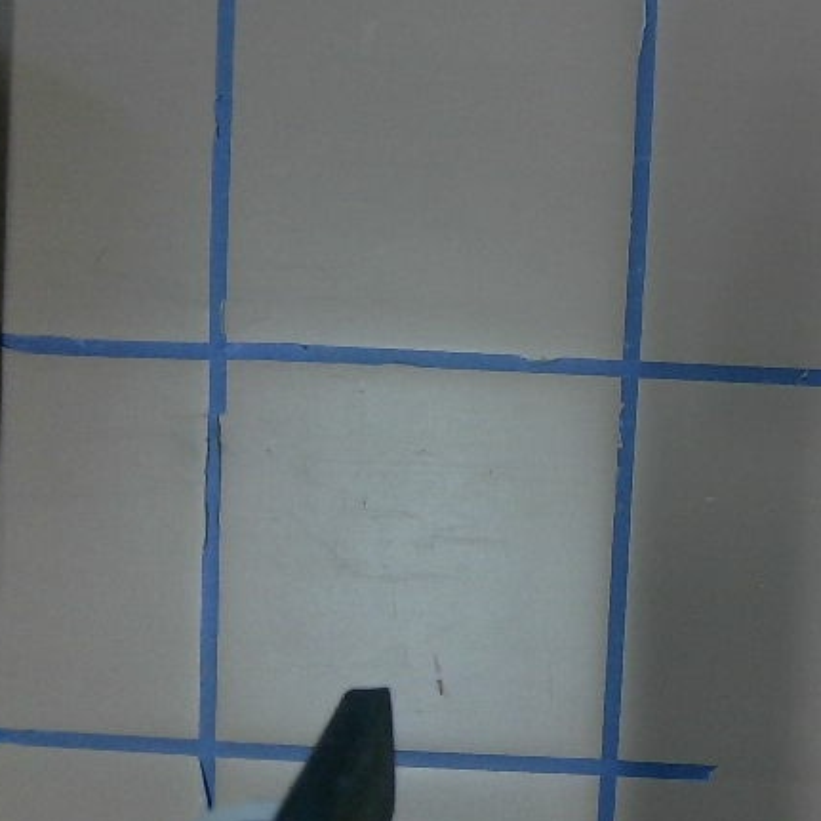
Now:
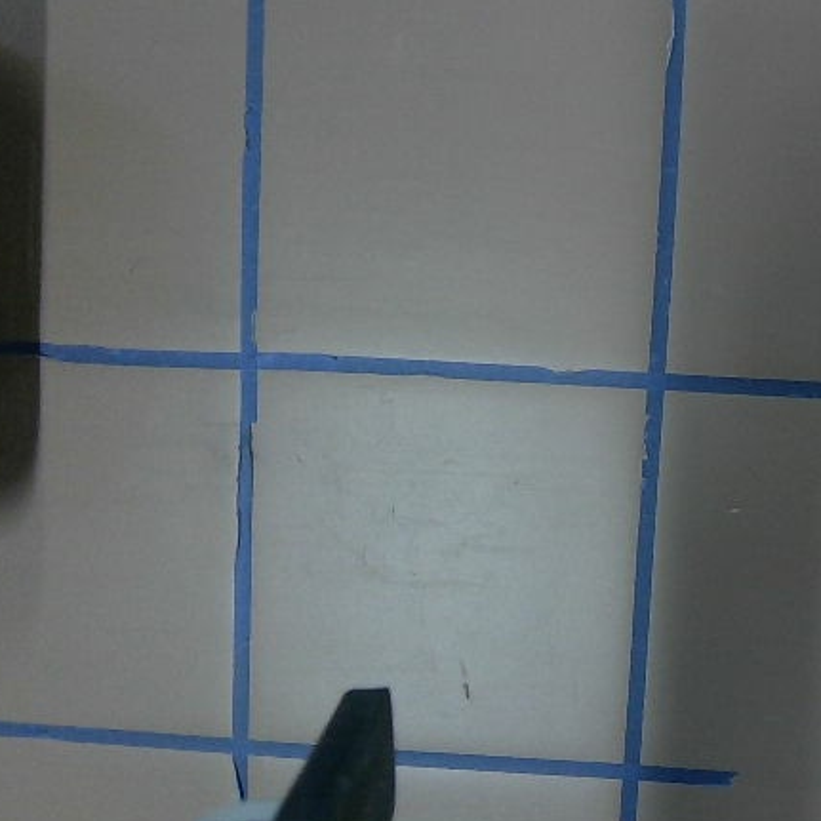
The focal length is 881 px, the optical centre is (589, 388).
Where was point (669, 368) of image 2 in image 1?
[643, 356]
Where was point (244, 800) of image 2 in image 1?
[211, 804]
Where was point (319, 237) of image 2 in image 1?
[289, 225]
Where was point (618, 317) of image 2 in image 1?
[591, 304]
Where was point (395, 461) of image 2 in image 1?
[366, 452]
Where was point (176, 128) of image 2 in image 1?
[144, 116]
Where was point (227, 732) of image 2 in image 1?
[193, 733]
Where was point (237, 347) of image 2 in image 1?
[205, 337]
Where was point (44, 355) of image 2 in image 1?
[7, 346]
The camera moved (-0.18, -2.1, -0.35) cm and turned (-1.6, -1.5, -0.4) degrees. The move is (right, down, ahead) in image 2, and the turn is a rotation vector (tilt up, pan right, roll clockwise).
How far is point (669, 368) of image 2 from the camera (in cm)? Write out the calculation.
Match in image 1: (643, 356)
Lens distortion: small
With the camera's turn undone = (643, 356) rotated by (1.6, 1.5, 0.4) degrees = (667, 332)
Shift in y = 332 − 368 = -36 px
Pixels from centre = 332 − 388 = -56 px
Depth = (focal length × move down − pixels from centre × move ahead) / shift = (881 × (-2.1) − (-56) × (-0.35)) / (-36) = (-1850.1 − 19.6) / (-36) = -1869.7 / (-36) = 51.9 cm
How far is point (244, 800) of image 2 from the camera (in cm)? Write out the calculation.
Match in image 1: (211, 804)
Lens distortion: small
With the camera's turn undone = (211, 804) rotated by (1.6, 1.5, 0.4) degrees = (240, 768)
Shift in y = 768 − 800 = -32 px
Pixels from centre = 768 − 388 = 380 px
Depth = (focal length × move down − pixels from centre × move ahead) / shift = (881 × (-2.1) − 380 × (-0.35)) / (-32) = (-1850.1 − (-133)) / (-32) = -1717.1 / (-32) = 53.7 cm
